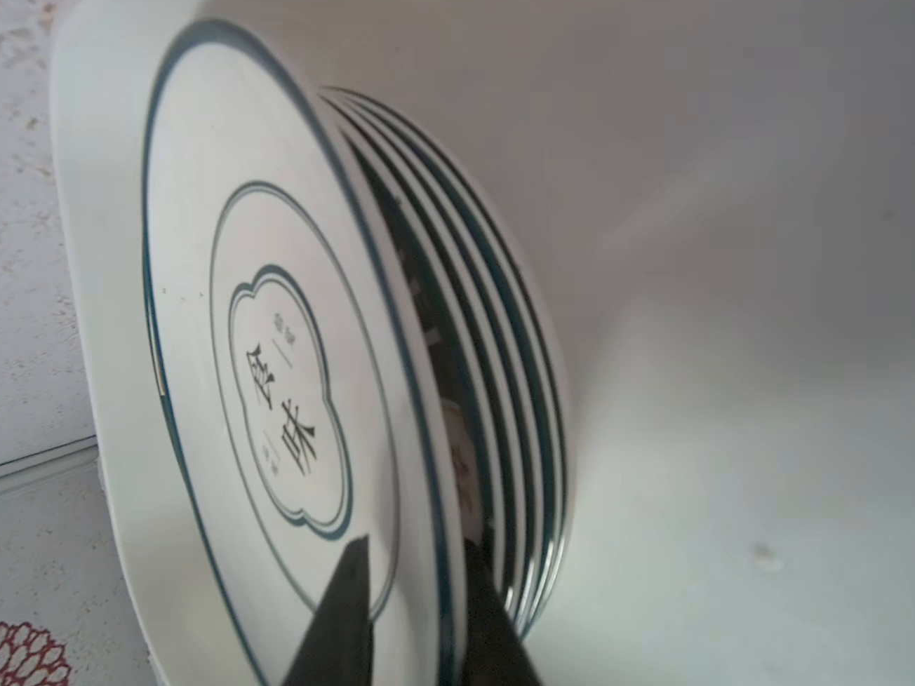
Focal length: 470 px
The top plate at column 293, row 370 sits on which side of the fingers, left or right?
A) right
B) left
B) left
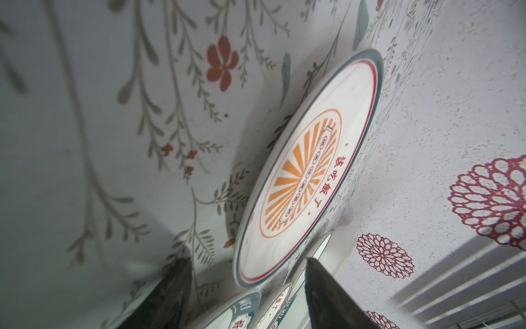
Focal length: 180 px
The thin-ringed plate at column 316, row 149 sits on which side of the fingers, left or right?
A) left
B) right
B) right
